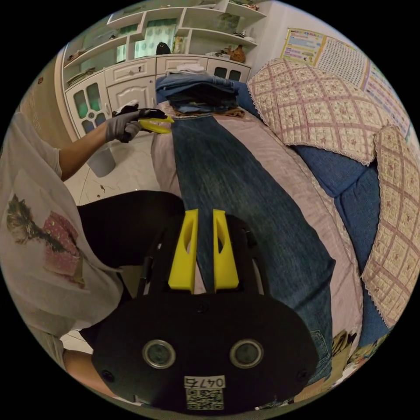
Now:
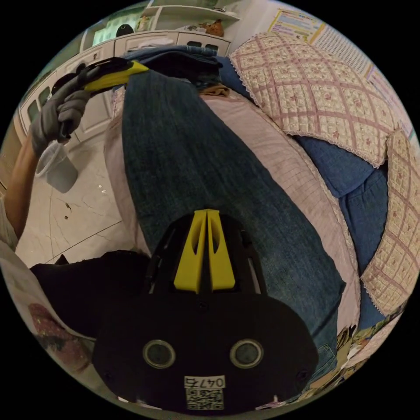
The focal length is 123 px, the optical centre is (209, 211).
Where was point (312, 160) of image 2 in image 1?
[306, 164]
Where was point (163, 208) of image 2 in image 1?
[191, 168]
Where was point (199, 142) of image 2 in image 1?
[215, 143]
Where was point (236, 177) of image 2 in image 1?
[234, 161]
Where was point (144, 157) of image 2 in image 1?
[184, 146]
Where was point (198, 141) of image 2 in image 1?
[215, 143]
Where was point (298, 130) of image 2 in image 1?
[293, 141]
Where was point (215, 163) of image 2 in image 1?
[223, 154]
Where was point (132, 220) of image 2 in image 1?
[172, 174]
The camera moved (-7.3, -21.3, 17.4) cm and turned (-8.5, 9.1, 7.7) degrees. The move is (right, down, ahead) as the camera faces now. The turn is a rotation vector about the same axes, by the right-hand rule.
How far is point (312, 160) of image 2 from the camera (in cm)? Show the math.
Match in image 1: (306, 164)
Lens distortion: too large to triangulate
Depth by eye ≈ 52.2 cm
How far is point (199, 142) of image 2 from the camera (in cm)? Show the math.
Match in image 1: (215, 143)
Lens distortion: too large to triangulate
Depth by eye ≈ 32.7 cm
